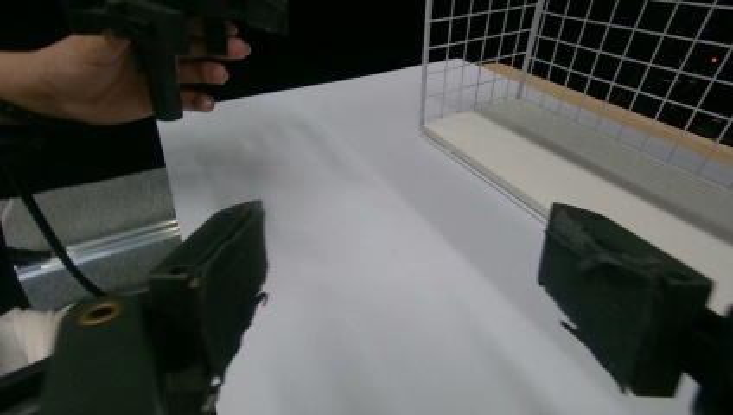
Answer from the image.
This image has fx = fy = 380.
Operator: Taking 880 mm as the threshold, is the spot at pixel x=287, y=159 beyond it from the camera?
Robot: no
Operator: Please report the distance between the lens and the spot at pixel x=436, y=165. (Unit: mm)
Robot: approx. 388 mm
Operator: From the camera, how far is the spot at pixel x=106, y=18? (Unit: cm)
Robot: approx. 21.1 cm
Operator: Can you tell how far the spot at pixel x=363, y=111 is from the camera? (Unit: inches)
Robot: approx. 19.6 in
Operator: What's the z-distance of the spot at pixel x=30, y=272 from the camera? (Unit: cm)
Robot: approx. 109.6 cm
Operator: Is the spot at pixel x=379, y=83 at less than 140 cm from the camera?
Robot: yes
